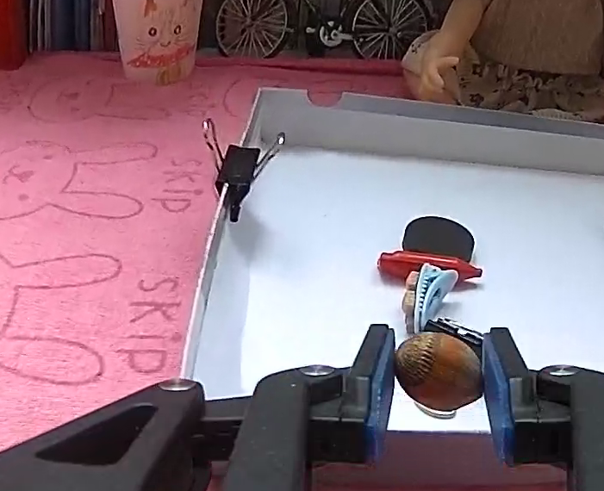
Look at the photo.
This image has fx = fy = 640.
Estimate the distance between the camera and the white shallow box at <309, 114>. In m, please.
The distance from the camera to the white shallow box at <309, 114> is 0.368 m.
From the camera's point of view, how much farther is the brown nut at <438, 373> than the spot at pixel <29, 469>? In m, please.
Along the optical axis, the brown nut at <438, 373> is offset behind the spot at pixel <29, 469> by 0.068 m.
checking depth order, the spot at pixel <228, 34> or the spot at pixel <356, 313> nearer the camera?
The nearer to the camera, of the spot at pixel <228, 34> and the spot at pixel <356, 313>, is the spot at pixel <356, 313>.
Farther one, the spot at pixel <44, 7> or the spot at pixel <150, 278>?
Of the spot at pixel <44, 7> and the spot at pixel <150, 278>, the camera is farther from the spot at pixel <44, 7>.
